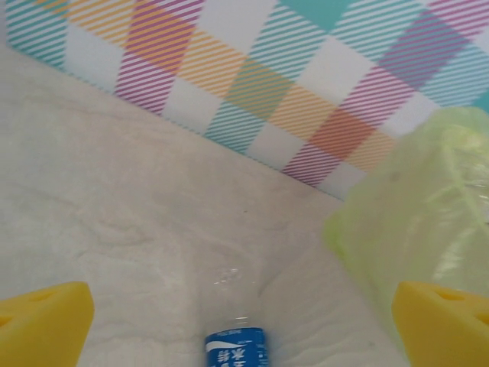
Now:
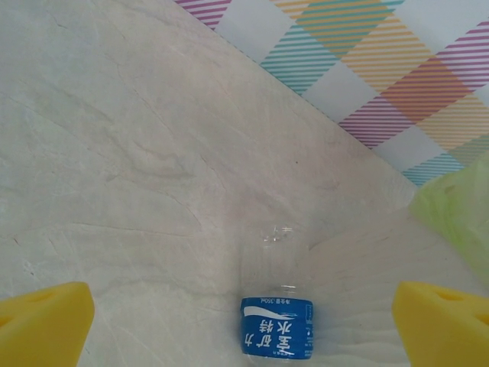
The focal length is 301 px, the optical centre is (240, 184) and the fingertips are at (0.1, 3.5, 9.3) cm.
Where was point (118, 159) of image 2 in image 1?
[86, 237]
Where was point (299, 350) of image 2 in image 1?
out of view
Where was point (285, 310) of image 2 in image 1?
[238, 339]
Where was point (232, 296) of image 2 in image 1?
[198, 338]
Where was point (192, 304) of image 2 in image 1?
[162, 351]
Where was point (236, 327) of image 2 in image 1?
[204, 365]
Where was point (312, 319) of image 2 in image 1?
[265, 344]
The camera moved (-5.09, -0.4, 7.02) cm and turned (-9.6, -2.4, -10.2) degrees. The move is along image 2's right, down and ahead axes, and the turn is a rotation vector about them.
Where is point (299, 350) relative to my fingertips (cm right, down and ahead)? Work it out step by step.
Same point in image 1: out of view, so can't triangulate
Depth by eye ≈ 24.4 cm
Right of the camera = (x − centre x) × depth / focal length = (299 − 240) × 24.4 / 301 = 4.8 cm
Down from the camera = (y − centre y) × depth / focal length = (350 − 184) × 24.4 / 301 = 13.5 cm
From the fingertips = (right, down, depth) − fingertips = (4.8, 13.5, 24.4) − (0.1, 3.5, 9.3) = (4.7, 10.0, 15.1) cm
Between the fingers? no
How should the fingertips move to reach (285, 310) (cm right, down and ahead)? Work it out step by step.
Same point in image 1: (238, 339)
Lens distortion: small
Corrected for the turn = (238, 339) rotated by (9.6, 2.4, 10.2) degrees = (229, 278)
Shift in x = 229 − 285 = -56 px
Pixels from centre = 229 − 240 = -11 px
Depth = (focal length × move right − pixels from centre × move ahead) / shift = (301 × (-5.09) − (-11) × 7.02) / (-56) = (-1532.09 − (-77.22)) / (-56) = -1454.87 / (-56) = 26.0 cm
Right of the camera = (x − centre x) × depth / focal length = (285 − 240) × 26.0 / 301 = 3.9 cm
Down from the camera = (y − centre y) × depth / focal length = (310 − 184) × 26.0 / 301 = 10.9 cm
From the fingertips = (right, down, depth) − fingertips = (3.9, 10.9, 26.0) − (0.1, 3.5, 9.3) = (3.8, 7.4, 16.7) cm
Between the fingers? no
